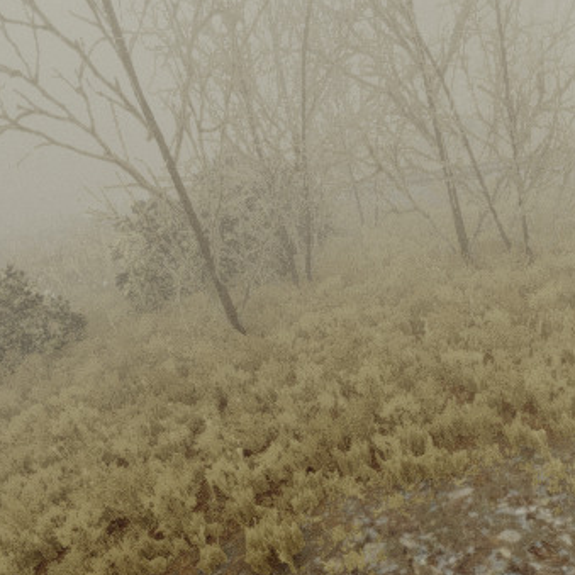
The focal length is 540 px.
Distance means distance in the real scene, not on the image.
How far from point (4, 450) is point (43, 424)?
1.01 m

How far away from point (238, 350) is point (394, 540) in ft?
17.2

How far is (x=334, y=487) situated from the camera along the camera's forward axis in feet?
19.6

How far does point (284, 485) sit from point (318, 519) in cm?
60

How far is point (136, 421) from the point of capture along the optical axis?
314 inches

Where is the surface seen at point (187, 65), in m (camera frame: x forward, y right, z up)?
(10.17, -1.63, 3.87)

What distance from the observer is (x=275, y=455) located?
6452 mm

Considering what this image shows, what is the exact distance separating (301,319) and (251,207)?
563 cm

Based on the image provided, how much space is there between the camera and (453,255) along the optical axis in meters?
10.8

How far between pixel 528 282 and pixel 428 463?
4.72 m

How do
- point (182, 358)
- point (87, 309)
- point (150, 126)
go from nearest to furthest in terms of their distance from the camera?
1. point (150, 126)
2. point (182, 358)
3. point (87, 309)

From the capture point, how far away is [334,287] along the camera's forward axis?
11.5 meters

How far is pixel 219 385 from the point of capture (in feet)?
27.9

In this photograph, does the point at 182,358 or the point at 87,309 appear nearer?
the point at 182,358

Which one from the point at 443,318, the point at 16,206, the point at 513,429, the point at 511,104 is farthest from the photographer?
the point at 16,206

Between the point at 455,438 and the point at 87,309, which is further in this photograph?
the point at 87,309

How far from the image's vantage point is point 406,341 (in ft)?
28.1

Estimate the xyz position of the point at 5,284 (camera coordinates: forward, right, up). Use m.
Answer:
(12.22, -5.50, 0.03)

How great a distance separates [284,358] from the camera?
9.50 metres

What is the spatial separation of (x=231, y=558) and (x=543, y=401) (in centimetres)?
375

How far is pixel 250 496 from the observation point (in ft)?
19.9

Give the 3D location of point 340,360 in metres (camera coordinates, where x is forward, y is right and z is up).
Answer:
(8.11, 0.84, -1.11)

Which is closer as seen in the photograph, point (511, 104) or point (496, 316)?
point (496, 316)
